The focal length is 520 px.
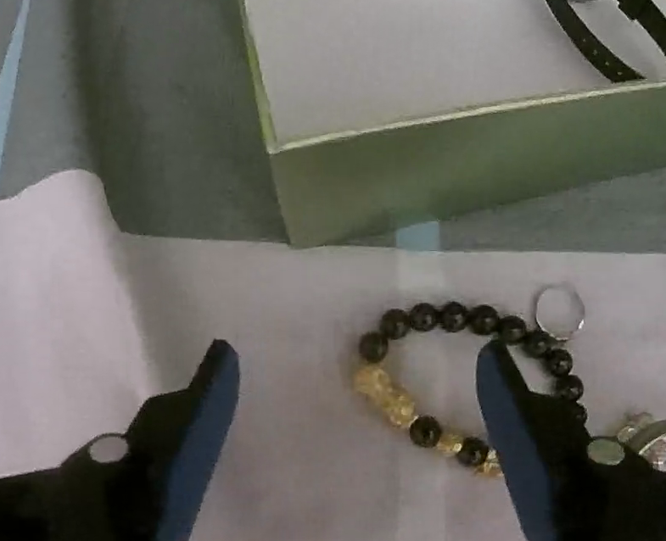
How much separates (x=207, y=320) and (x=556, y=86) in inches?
6.22

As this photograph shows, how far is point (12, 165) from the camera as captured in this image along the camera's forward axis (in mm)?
176

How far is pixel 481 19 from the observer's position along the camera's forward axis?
0.633 feet

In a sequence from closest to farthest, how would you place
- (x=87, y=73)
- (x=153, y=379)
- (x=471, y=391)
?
(x=153, y=379) → (x=471, y=391) → (x=87, y=73)

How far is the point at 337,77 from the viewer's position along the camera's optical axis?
186 mm

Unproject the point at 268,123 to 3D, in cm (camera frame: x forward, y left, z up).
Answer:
(10.3, 1.3, 3.0)

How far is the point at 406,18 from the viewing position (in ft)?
0.63

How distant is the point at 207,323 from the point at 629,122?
0.462 feet

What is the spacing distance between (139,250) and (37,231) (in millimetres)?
38

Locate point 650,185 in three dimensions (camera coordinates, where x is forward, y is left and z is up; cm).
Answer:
(17.5, -12.4, 3.1)

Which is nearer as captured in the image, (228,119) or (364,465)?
(364,465)

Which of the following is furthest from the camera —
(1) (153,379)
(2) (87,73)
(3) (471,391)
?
(2) (87,73)

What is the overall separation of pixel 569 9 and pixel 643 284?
0.11m

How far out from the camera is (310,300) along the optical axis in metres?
0.17

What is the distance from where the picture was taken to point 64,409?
153 millimetres

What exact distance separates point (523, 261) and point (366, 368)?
65 mm

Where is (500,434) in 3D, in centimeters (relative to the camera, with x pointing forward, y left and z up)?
(10.1, -3.4, -3.5)

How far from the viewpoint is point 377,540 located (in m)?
0.15

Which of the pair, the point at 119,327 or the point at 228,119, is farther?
the point at 228,119

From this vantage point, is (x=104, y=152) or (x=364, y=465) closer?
(x=364, y=465)

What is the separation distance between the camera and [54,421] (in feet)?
0.50

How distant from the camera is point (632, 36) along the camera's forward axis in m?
0.19

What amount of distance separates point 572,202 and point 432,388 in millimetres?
84
